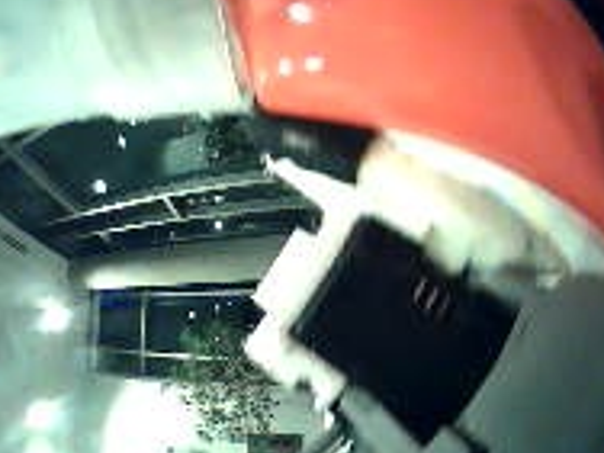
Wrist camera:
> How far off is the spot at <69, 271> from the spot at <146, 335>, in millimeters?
About 1741 mm.
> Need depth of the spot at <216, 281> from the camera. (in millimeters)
About 2802 mm.
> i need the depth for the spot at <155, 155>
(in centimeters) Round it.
About 240 cm.
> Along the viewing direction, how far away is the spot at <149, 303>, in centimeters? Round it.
About 359 cm.
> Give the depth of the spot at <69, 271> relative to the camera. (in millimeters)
About 2692 mm.
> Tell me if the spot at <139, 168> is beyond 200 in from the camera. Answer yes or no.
No.
